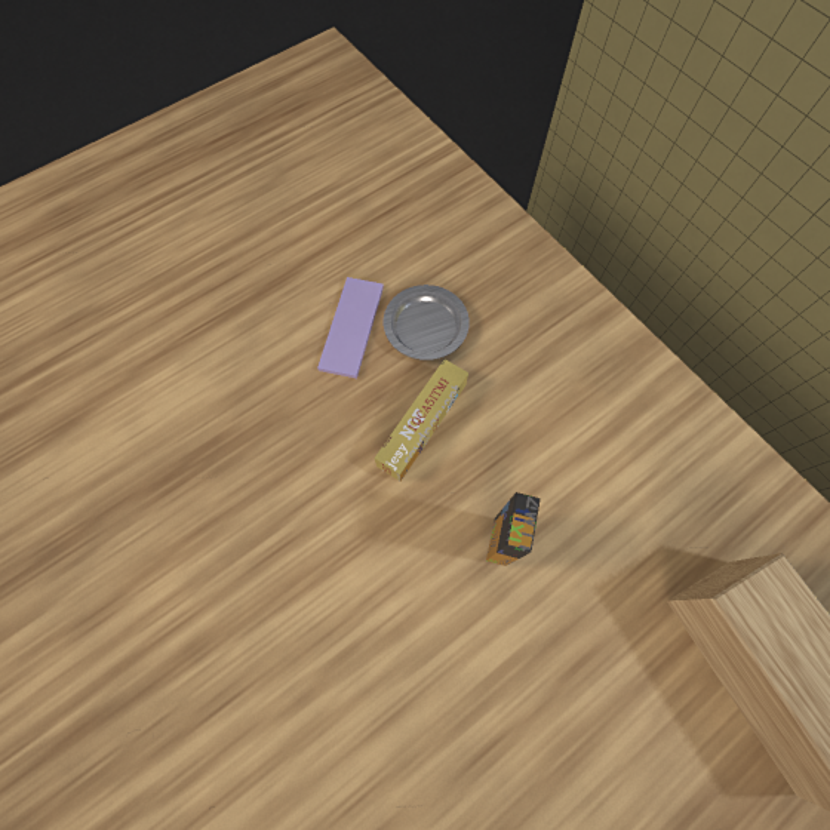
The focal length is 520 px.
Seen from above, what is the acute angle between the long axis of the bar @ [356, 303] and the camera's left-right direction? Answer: 77 deg
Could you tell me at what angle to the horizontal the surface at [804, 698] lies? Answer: 0 deg
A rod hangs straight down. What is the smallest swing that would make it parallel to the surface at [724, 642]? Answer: 0 deg
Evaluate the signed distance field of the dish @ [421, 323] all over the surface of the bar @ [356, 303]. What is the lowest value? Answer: 0.3 inches
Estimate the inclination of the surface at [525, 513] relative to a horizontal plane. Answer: 0 deg
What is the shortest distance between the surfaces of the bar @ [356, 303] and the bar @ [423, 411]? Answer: 1.7 inches
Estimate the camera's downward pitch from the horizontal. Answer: 69 deg
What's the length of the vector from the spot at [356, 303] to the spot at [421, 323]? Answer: 1.8 inches
